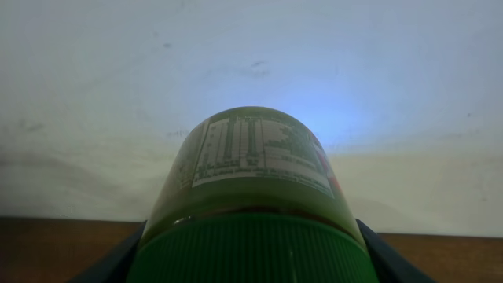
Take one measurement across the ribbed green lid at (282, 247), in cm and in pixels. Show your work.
Physical span ~ 5.6 cm
Opposite edges: (143, 247), (360, 247)
Apparent span = 360 - 143 = 217 px
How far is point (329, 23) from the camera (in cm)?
16.5
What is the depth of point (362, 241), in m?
0.07
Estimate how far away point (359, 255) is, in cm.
6.4
